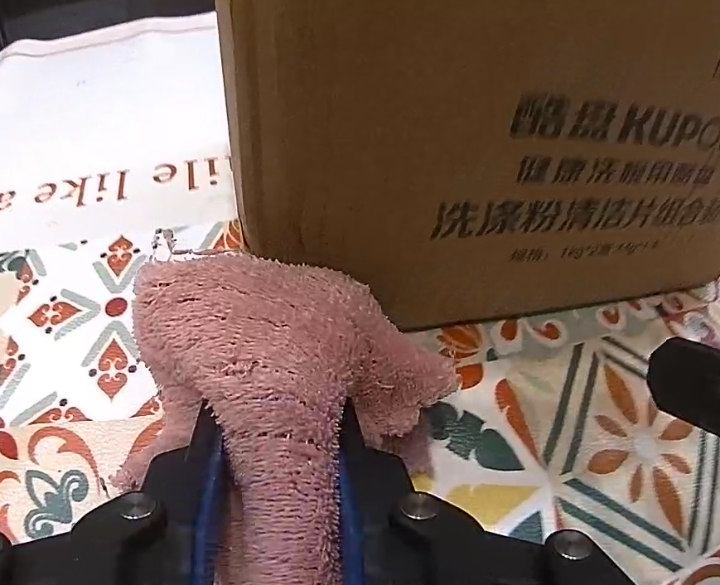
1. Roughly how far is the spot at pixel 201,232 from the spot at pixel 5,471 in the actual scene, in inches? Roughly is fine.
Approximately 5 inches
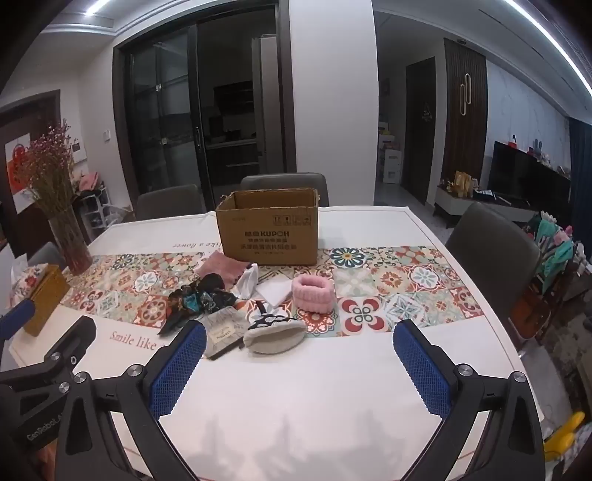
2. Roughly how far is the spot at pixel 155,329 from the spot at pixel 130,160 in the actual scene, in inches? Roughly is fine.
Approximately 77 inches
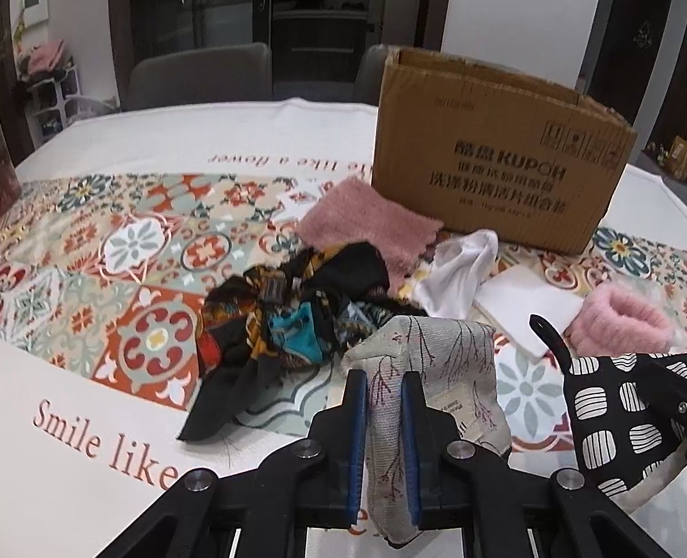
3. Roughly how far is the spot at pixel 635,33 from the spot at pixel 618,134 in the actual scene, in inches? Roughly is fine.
Approximately 129 inches
